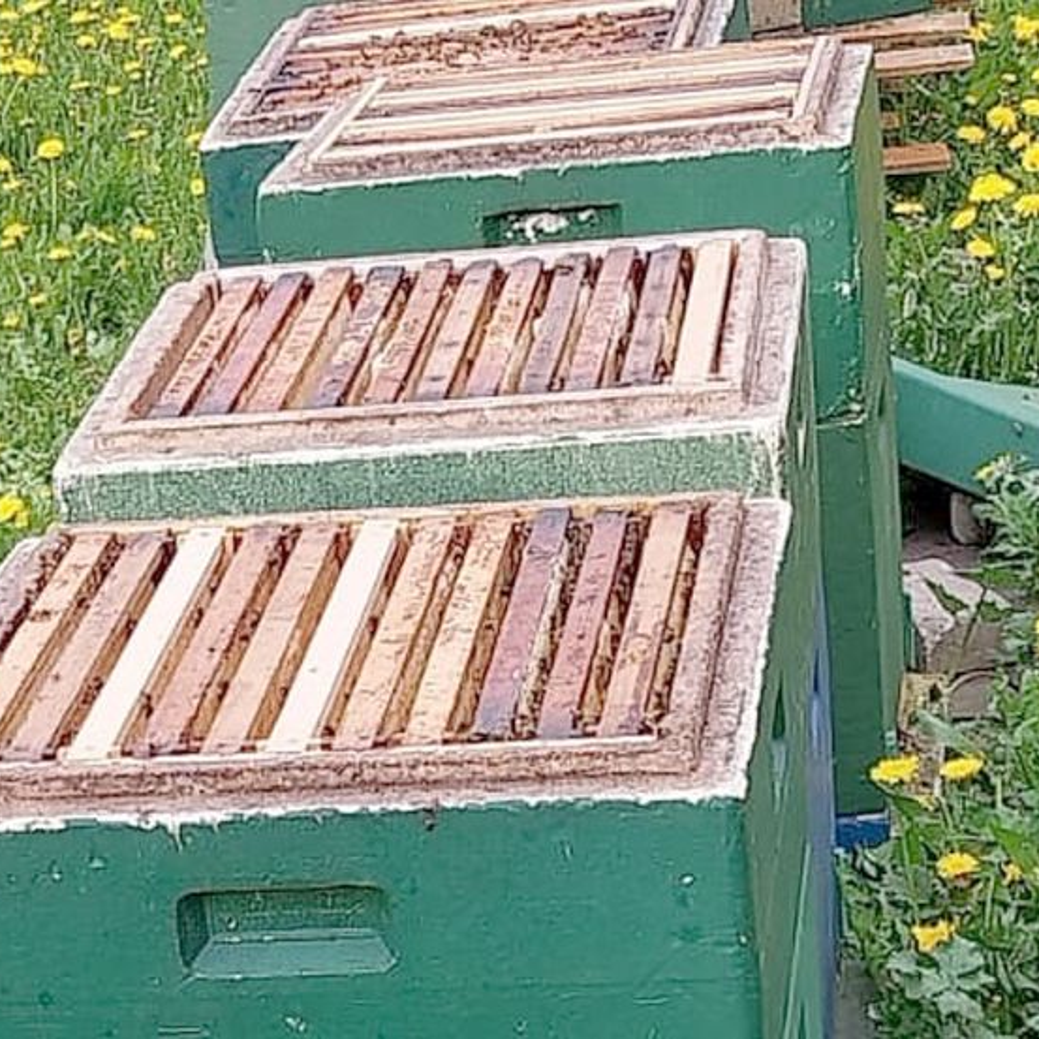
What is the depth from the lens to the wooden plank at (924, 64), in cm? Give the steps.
Opposite edges: (873, 66), (974, 55)
Real size across the view ≈ 22.6 cm
Size in pixels = sqrt((974 - 873)^2 + (66 - 55)^2) = 102 px
Focal length ≈ 2680 px
Depth = focal length * real size / size in pixels = 2680 * 22.6 / 102 = 593.8 cm
